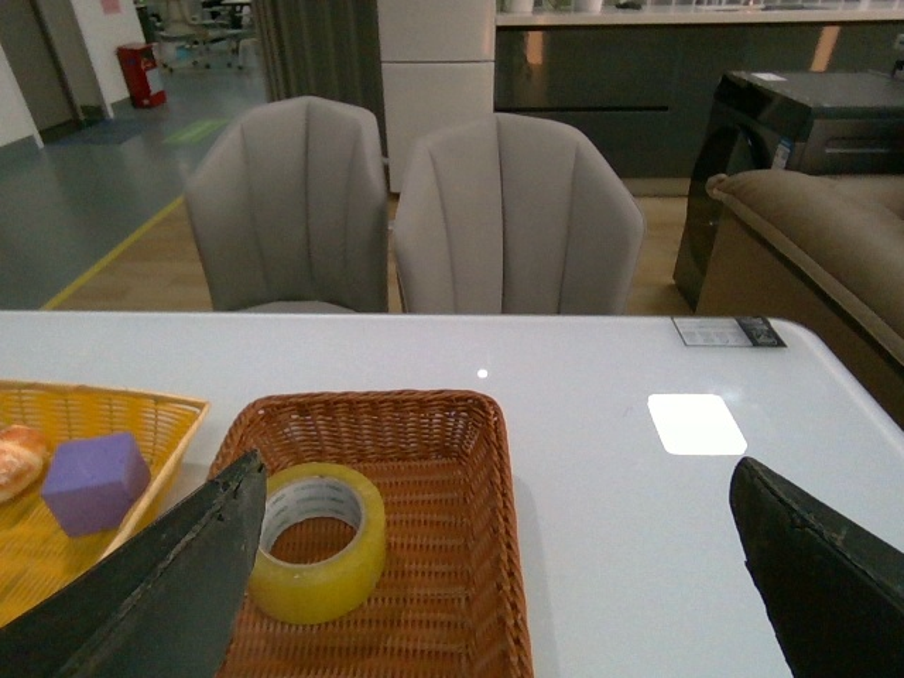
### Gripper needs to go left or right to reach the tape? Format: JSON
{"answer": "left"}

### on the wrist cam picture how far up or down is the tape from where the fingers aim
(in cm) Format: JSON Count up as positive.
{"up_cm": -26.6}

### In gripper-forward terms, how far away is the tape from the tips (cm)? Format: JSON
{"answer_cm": 18.2}

